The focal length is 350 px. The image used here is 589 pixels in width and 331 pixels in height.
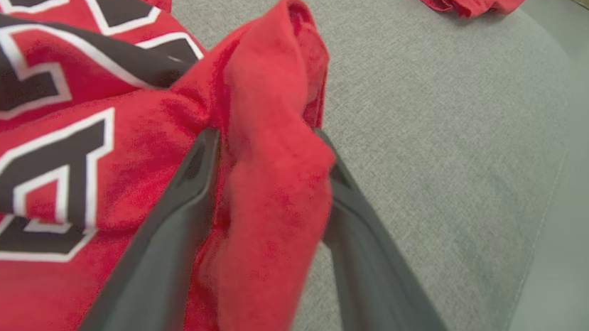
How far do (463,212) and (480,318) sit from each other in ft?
0.176

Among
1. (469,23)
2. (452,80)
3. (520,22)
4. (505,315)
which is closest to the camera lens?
(505,315)

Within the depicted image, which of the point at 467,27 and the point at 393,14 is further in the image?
the point at 467,27

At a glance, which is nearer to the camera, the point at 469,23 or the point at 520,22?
the point at 469,23

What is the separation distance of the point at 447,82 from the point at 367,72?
7.2 centimetres

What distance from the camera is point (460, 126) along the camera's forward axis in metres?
0.243

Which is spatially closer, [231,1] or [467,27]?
[231,1]

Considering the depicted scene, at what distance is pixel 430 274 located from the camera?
0.600 feet

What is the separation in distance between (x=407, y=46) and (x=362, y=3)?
0.049m

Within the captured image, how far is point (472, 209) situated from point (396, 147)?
0.187ft

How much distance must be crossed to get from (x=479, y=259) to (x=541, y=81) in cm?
21.2

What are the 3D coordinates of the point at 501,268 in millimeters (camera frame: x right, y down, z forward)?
(113, 56, 212)

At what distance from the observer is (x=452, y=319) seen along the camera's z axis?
0.180m

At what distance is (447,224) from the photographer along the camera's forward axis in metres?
0.201

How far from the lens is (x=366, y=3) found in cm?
26.8

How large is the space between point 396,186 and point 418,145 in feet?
0.119

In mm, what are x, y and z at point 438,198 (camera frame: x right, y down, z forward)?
(78, 17, 205)

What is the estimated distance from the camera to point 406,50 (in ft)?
0.841

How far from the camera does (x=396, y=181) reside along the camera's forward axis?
195 mm

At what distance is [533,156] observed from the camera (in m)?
0.271

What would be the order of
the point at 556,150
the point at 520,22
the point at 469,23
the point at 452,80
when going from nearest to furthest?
the point at 452,80
the point at 556,150
the point at 469,23
the point at 520,22

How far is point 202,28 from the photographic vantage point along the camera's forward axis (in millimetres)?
184

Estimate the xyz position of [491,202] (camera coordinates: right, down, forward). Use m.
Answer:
(0.117, 0.022, 0.228)
